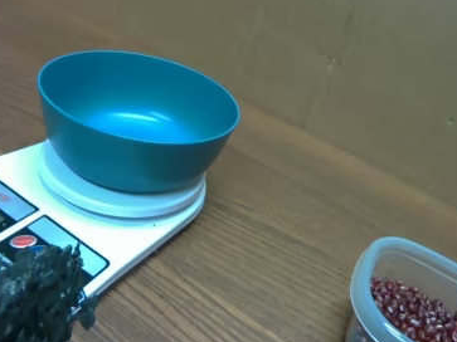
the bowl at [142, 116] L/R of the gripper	left
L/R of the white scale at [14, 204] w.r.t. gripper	left
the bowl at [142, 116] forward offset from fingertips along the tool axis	31.1 cm
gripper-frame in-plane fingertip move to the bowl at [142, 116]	left: 14.5 cm, down: 10.1 cm
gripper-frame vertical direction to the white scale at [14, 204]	down
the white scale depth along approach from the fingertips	17.4 cm
